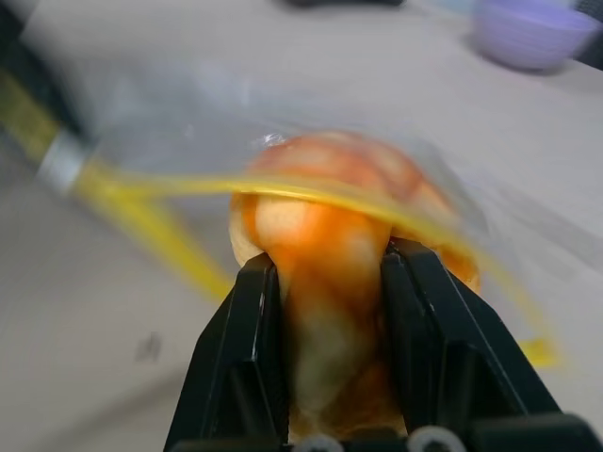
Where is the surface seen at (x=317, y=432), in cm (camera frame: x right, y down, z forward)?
(0.3, 4.1, 7.3)

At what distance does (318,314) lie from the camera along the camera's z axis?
7.2cm

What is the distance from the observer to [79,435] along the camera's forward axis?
0.366 feet

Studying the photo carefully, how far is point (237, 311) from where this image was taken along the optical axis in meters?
0.068

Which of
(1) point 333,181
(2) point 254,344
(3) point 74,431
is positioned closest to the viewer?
(2) point 254,344

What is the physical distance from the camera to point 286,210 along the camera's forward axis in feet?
0.262

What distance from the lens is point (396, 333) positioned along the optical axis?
0.069 m

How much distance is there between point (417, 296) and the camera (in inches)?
2.68

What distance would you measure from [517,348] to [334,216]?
40 millimetres

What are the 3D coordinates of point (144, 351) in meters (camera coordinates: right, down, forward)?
(-0.056, 0.046, 0.134)

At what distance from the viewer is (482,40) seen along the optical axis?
408mm

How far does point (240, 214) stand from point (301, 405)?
0.044m

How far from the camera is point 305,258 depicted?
0.075m

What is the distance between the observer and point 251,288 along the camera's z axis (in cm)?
7.3

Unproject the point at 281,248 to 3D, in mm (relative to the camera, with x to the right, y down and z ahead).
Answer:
(-4, 5, 78)

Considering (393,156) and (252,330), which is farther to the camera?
(393,156)

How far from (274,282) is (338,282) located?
0.013m

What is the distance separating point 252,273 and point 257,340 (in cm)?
1.7

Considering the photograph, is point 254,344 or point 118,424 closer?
point 254,344

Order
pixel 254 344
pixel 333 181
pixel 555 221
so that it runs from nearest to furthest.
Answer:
1. pixel 254 344
2. pixel 333 181
3. pixel 555 221

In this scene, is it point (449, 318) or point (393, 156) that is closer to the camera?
point (449, 318)
